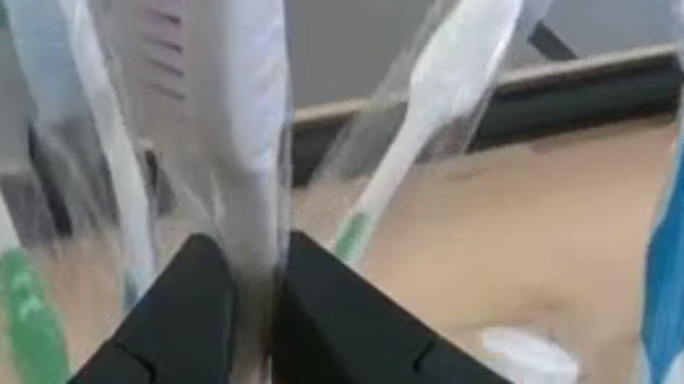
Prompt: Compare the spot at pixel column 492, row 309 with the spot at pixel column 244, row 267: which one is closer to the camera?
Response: spot at pixel column 244, row 267

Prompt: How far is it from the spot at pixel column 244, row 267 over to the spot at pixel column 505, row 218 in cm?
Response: 27.3

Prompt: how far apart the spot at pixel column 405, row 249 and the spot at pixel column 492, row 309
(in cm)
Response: 3.7

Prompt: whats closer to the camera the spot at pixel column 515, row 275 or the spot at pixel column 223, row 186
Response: spot at pixel column 223, row 186

